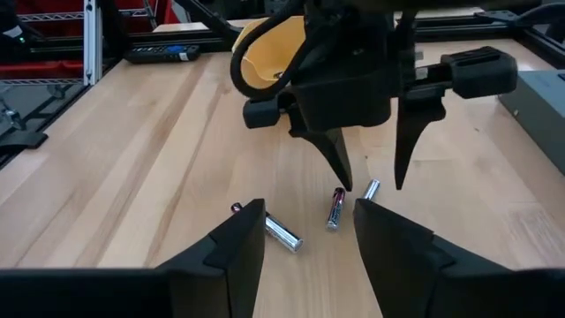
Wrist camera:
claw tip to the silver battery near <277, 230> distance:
5.2 in
